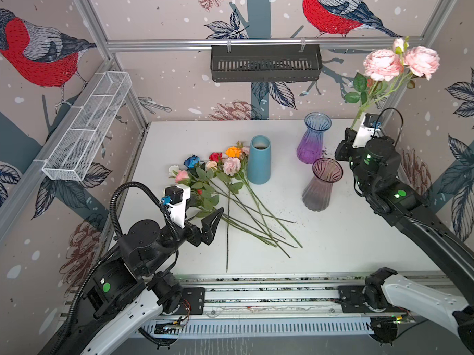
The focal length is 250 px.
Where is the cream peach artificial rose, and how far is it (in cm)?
(210, 164), 103.6 cm
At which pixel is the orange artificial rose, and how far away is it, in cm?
(234, 152), 107.1 cm
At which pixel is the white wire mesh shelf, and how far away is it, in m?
(84, 129), 0.790 m
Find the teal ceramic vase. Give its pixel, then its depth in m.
(260, 155), 0.885 m
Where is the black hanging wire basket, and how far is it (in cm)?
(294, 63), 110.4 cm
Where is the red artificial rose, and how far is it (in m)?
(214, 156), 1.069 m
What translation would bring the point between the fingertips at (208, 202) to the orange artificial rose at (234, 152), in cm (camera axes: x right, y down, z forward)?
4.4, -11.7, 42.3
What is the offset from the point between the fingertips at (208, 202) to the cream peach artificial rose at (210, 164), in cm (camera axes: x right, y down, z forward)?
-5.5, -6.6, 38.8
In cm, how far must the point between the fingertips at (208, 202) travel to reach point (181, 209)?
11.2
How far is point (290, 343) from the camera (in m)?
0.682
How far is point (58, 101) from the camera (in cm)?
76.0
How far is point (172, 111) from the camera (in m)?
1.251
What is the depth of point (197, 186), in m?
0.945
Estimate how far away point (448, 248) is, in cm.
44.2
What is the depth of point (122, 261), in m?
0.503
